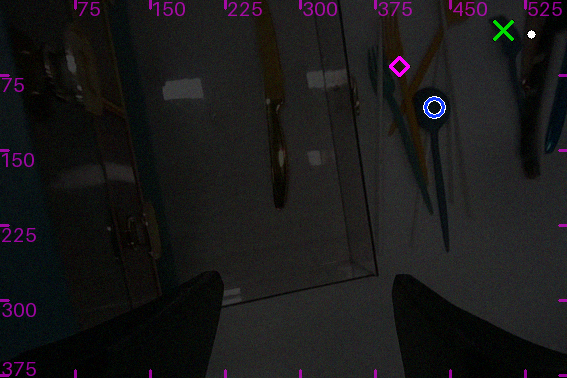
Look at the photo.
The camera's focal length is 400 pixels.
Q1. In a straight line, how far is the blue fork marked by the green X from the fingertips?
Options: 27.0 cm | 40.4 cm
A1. 40.4 cm

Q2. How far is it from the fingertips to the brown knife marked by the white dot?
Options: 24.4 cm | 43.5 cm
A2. 43.5 cm

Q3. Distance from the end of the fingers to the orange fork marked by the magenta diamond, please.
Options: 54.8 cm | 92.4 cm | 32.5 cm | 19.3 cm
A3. 32.5 cm

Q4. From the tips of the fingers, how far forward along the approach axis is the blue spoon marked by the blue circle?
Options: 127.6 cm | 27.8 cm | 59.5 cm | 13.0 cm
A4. 27.8 cm

